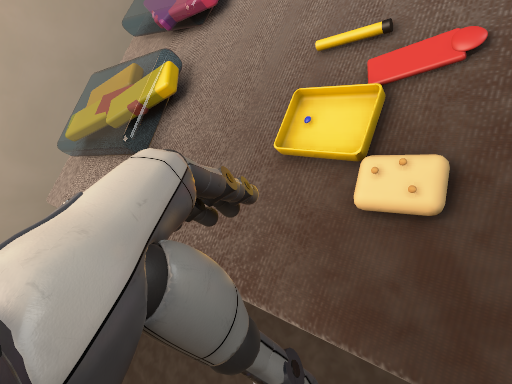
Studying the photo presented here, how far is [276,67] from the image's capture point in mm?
563

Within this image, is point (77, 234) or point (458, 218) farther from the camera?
point (458, 218)

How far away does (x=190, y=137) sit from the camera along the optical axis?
625 mm

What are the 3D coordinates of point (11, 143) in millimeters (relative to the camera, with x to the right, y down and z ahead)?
(-948, -188, 1279)

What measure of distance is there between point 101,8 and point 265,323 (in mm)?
1493

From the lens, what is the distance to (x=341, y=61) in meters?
0.484

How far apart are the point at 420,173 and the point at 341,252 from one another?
0.117 m

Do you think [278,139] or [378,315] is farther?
[278,139]

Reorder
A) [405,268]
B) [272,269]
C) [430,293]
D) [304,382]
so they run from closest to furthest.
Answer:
[304,382] < [430,293] < [405,268] < [272,269]

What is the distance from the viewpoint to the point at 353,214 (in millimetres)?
379

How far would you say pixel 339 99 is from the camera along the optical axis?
45.4 centimetres

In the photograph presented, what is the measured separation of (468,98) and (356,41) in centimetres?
19.2

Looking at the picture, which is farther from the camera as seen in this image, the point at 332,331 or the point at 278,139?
the point at 278,139

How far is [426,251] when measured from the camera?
32.1 cm

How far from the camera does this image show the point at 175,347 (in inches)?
4.02

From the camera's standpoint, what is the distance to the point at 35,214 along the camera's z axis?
1376 millimetres

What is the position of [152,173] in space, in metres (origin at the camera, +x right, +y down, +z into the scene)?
(-0.036, -0.006, 0.116)

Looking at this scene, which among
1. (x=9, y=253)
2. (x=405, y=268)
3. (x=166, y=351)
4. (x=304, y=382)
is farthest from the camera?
(x=166, y=351)

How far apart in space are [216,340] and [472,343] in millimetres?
269

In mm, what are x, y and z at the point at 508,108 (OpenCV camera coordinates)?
(253, -84, 330)

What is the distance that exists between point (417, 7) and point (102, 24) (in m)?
1.445

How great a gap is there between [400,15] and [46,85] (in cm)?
138.3

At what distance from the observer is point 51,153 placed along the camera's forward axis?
138.7 centimetres
